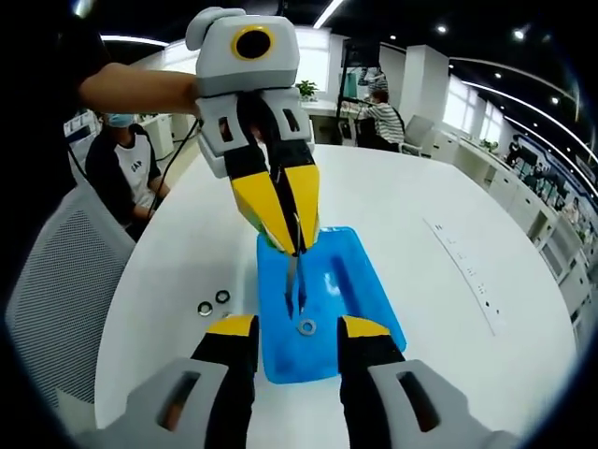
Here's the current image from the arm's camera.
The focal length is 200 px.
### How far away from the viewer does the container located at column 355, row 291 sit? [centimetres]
22.7 centimetres.

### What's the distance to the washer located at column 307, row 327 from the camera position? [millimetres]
196 millimetres.

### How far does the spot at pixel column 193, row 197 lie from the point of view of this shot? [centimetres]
37.9 centimetres.

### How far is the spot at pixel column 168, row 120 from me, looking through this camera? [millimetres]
2435 millimetres.

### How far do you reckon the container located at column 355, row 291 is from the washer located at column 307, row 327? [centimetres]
7.4 centimetres.

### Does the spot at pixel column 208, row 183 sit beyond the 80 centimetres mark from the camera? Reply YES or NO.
NO.

